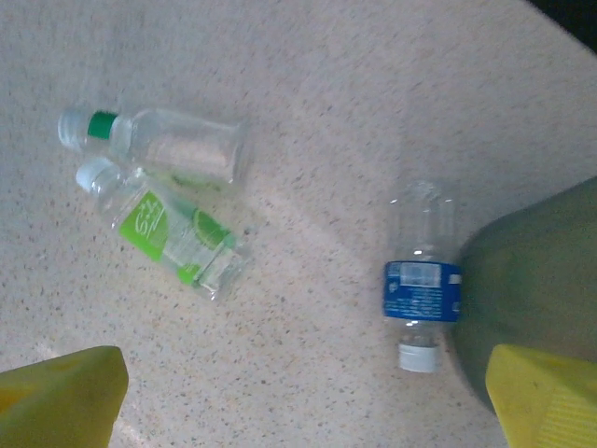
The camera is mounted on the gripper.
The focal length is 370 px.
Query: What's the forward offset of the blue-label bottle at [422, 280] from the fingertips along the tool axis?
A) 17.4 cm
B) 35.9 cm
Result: A
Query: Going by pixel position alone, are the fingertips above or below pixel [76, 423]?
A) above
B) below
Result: A
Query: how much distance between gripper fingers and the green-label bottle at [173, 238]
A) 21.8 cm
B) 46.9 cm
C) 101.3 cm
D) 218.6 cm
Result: A
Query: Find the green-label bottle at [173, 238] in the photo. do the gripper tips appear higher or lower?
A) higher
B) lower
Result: B
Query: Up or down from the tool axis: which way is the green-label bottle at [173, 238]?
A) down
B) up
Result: A
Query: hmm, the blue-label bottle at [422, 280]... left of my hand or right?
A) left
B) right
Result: B
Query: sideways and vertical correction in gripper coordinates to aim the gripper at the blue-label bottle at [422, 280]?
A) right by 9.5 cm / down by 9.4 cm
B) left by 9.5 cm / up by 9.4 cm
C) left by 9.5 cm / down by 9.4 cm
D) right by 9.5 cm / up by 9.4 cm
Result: A
